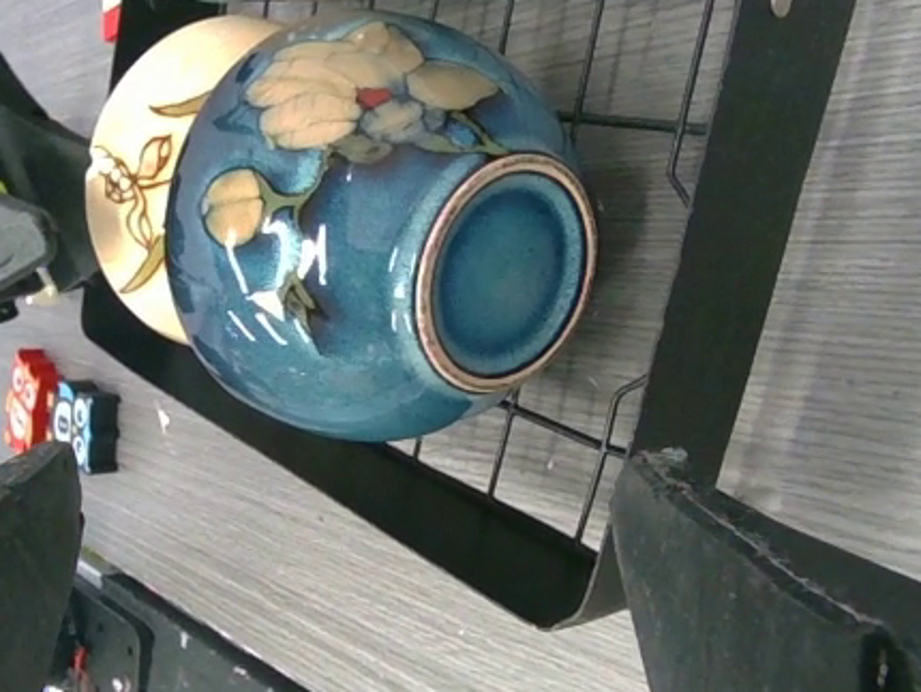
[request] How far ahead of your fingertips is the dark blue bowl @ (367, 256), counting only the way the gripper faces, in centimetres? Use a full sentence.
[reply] In the gripper's forward direction, the gap from the tips to the dark blue bowl @ (367, 256) measures 7.2 cm.
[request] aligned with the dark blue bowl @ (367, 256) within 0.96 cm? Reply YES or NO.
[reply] NO
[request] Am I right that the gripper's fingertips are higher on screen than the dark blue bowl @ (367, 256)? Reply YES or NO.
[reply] NO.
